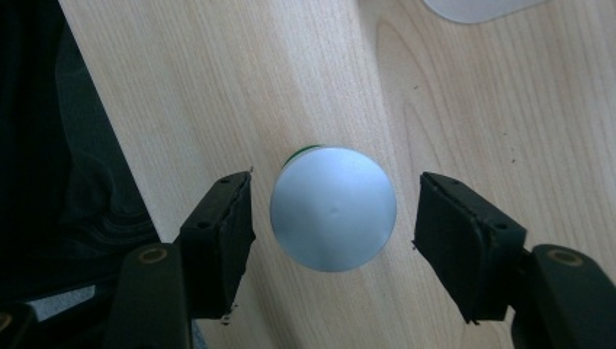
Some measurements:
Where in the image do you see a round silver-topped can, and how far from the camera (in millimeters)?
[333, 210], 97 mm
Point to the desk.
[480, 87]
